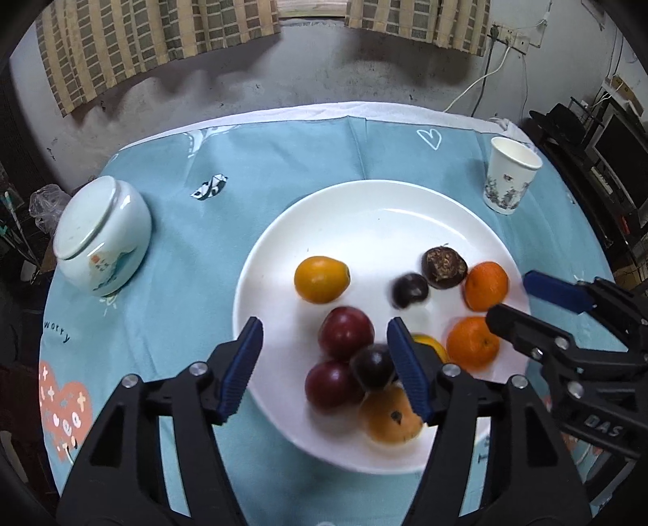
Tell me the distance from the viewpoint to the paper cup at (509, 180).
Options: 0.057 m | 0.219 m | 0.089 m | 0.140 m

0.219 m

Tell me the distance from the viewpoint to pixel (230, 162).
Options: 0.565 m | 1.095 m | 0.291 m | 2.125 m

0.291 m

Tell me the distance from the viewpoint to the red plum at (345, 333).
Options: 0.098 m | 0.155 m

0.155 m

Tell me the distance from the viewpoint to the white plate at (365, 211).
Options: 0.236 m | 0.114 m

0.236 m

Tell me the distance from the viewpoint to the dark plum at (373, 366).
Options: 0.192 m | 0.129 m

0.129 m

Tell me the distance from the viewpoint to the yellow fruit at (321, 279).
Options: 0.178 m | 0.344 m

0.178 m

